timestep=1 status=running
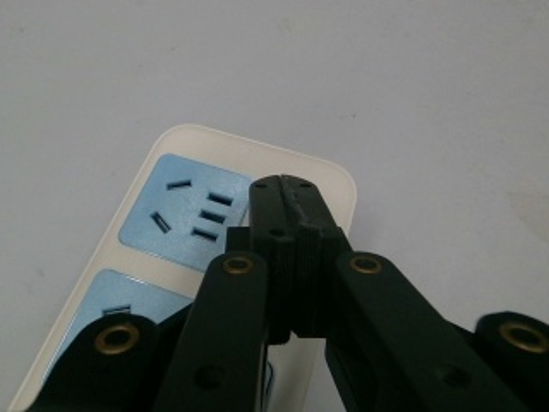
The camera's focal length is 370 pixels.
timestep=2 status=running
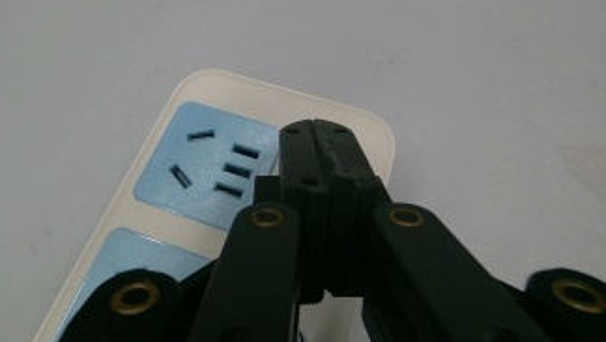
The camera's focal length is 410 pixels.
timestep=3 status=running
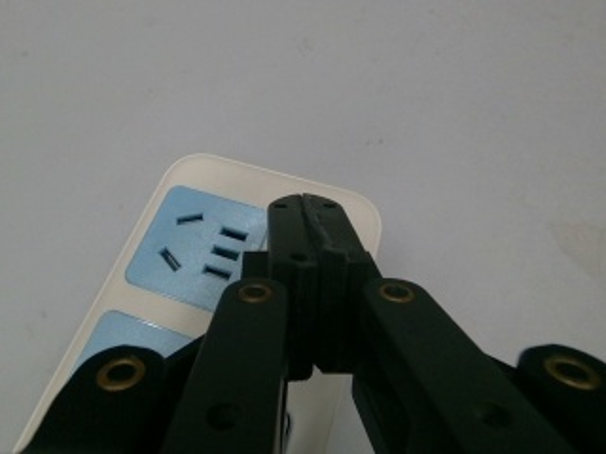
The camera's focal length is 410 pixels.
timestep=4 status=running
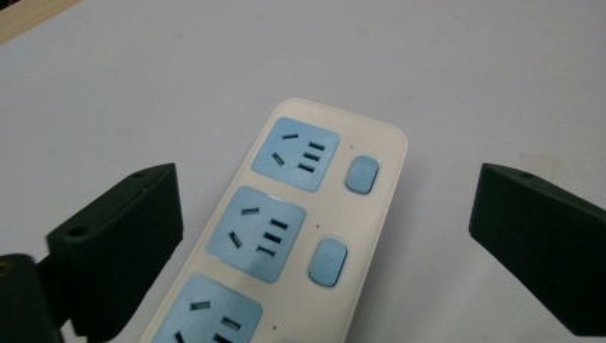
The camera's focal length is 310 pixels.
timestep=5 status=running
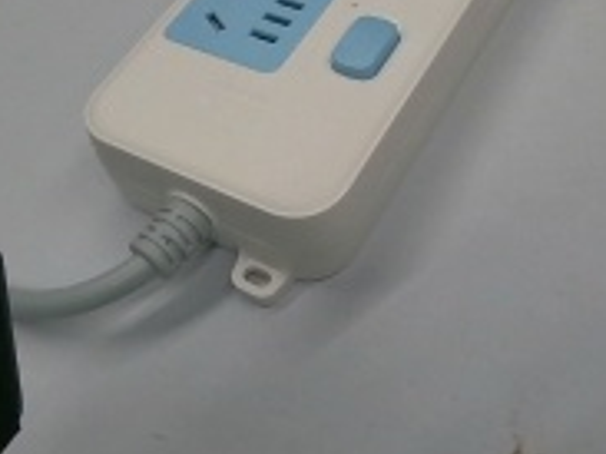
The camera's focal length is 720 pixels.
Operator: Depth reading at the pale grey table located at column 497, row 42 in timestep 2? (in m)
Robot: The camera sees the pale grey table located at column 497, row 42 in timestep 2 at a depth of 0.171 m.
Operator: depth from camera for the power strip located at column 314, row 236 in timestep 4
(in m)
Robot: Looking through the camera, the power strip located at column 314, row 236 in timestep 4 is about 0.129 m away.
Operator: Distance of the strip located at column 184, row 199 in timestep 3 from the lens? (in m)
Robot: From the lens, the strip located at column 184, row 199 in timestep 3 is about 0.124 m away.
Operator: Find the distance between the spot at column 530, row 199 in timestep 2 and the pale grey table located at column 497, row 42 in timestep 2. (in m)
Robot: Going straight from the spot at column 530, row 199 in timestep 2 to the pale grey table located at column 497, row 42 in timestep 2 covers 0.070 m.
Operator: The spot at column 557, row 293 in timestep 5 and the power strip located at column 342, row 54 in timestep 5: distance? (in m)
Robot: The actual distance between the spot at column 557, row 293 in timestep 5 and the power strip located at column 342, row 54 in timestep 5 is close to 0.075 m.
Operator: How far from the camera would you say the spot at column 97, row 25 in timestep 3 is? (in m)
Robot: From where the picture was taken, the spot at column 97, row 25 in timestep 3 is about 0.201 m away.
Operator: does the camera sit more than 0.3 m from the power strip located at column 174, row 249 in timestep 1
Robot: no
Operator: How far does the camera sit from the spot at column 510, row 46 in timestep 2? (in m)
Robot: The depth of the spot at column 510, row 46 in timestep 2 is 0.171 m.
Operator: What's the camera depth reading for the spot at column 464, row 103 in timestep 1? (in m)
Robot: The spot at column 464, row 103 in timestep 1 lies at roughly 0.172 m from the camera.
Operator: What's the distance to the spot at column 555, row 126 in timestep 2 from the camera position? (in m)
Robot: The spot at column 555, row 126 in timestep 2 has a depth from the camera of 0.156 m.
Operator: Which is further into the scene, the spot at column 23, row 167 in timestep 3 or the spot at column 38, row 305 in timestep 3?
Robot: Of the spot at column 23, row 167 in timestep 3 and the spot at column 38, row 305 in timestep 3, the one sitting further away is the spot at column 23, row 167 in timestep 3.
